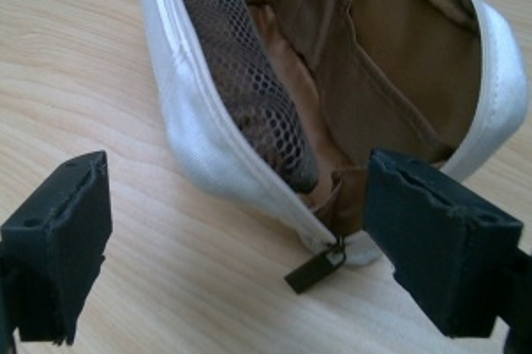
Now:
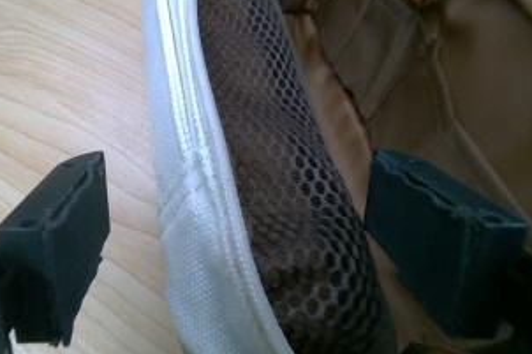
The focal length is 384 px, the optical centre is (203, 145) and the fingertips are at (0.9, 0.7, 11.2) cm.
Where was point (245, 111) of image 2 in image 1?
[214, 48]
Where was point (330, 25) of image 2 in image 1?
[283, 9]
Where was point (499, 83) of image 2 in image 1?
[383, 17]
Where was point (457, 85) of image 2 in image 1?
[361, 26]
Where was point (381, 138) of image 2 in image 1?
[323, 81]
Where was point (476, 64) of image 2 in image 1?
[371, 9]
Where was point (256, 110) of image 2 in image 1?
[222, 48]
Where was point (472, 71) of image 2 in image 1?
[369, 14]
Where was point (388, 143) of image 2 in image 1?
[327, 81]
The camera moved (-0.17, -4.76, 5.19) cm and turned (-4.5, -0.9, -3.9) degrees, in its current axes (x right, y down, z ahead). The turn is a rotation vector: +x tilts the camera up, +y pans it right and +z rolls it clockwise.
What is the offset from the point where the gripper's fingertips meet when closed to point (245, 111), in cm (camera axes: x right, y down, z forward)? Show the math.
Same point in image 1: (214, 48)
Lens distortion: small
Without the rotation = (214, 48) rotated by (4.5, 0.9, 3.9) degrees = (228, 16)
Shift in y = 16 - 111 = -95 px
Pixels from centre = 16 - 145 = -129 px
Depth = (focal length * move down - pixels from centre * move ahead) / shift = (384 * (-4.76) - (-129) * 5.19) / (-95) = (-1827.84 - (-669.51)) / (-95) = -1158.33 / (-95) = 12.2 cm
Right of the camera = (x - centre x) * depth / focal length = (245 - 203) * 12.2 / 384 = 1.3 cm
Down from the camera = (y - centre y) * depth / focal length = (111 - 145) * 12.2 / 384 = -1.1 cm
From the fingertips = (right, down, depth) - fingertips = (1.3, -1.1, 12.2) - (0.9, 0.7, 11.2) = (0.4, -1.8, 1.0) cm
Between the fingers? maybe
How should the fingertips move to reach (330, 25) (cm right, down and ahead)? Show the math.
Same point in image 1: (283, 9)
Lens distortion: small
Without the rotation = (283, 9) rotated by (4.5, 0.9, 3.9) degrees = (302, -20)
Shift in y = -20 - 25 = -45 px
Pixels from centre = -20 - 145 = -165 px
Depth = (focal length * move down - pixels from centre * move ahead) / shift = (384 * (-4.76) - (-165) * 5.19) / (-45) = (-1827.84 - (-856.35)) / (-45) = -971.49 / (-45) = 21.6 cm
Right of the camera = (x - centre x) * depth / focal length = (330 - 203) * 21.6 / 384 = 7.1 cm
Down from the camera = (y - centre y) * depth / focal length = (25 - 145) * 21.6 / 384 = -6.8 cm
From the fingertips = (right, down, depth) - fingertips = (7.1, -6.8, 21.6) - (0.9, 0.7, 11.2) = (6.2, -7.5, 10.4) cm
Between the fingers? no
